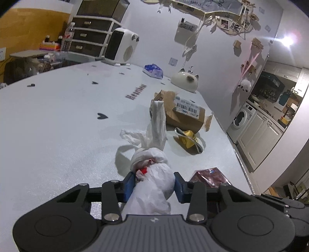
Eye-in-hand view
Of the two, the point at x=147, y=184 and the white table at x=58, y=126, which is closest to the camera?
The point at x=147, y=184.
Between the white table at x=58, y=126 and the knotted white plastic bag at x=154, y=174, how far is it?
About 19.1 cm.
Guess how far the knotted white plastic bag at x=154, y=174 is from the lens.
About 12.5 cm.
